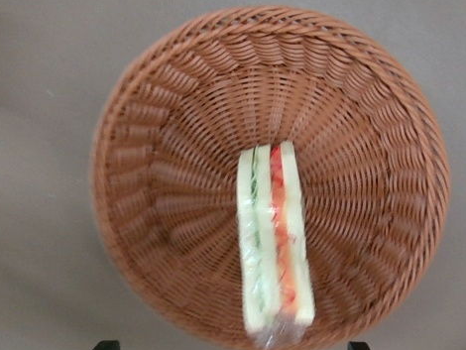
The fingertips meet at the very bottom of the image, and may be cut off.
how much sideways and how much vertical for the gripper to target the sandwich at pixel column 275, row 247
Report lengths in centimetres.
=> Right: 2.0 centimetres / up: 1.5 centimetres.
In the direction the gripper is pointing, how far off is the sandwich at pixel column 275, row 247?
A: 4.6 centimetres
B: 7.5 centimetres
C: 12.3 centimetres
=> C
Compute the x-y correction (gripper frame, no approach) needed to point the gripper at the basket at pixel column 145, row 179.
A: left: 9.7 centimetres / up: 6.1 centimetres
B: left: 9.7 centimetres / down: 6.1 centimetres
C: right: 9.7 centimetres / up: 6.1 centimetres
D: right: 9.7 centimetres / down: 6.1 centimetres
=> A
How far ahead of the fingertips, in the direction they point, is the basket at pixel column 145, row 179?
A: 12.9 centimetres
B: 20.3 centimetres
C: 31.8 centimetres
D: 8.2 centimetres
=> B
